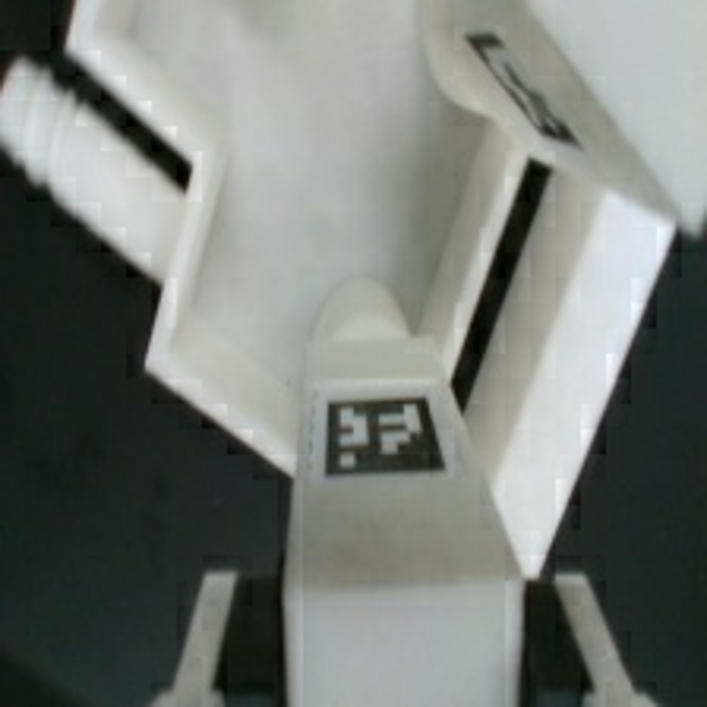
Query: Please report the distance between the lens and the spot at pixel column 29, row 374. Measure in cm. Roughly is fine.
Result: I'd say 15 cm.
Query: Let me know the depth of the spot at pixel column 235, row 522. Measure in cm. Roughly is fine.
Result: That's 17 cm.
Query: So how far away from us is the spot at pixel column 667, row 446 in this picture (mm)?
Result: Maybe 173 mm.
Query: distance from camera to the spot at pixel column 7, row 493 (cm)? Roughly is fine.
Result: 16 cm, roughly.
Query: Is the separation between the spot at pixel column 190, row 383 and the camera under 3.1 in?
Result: no
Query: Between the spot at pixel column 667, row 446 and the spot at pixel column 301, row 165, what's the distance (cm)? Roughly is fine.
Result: 14 cm or so.
